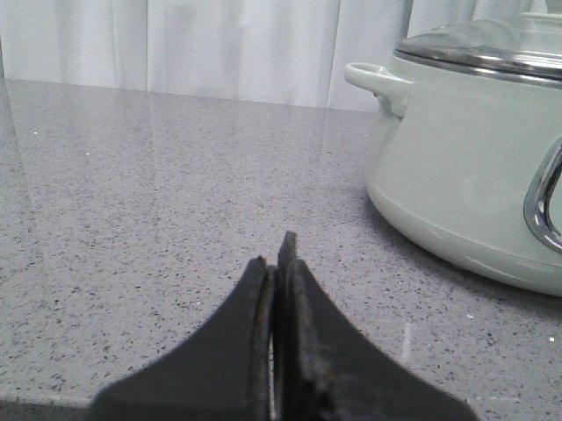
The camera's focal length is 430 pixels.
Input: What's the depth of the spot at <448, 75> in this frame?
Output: It's 26.0 centimeters away.
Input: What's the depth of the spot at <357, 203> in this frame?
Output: It's 39.5 centimeters away.
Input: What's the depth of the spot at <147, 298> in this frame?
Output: It's 24.8 centimeters away.
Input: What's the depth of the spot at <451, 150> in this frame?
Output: It's 26.5 centimeters away.
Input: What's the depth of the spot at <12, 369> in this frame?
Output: It's 19.5 centimeters away.
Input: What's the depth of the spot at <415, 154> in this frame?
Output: It's 28.7 centimeters away.
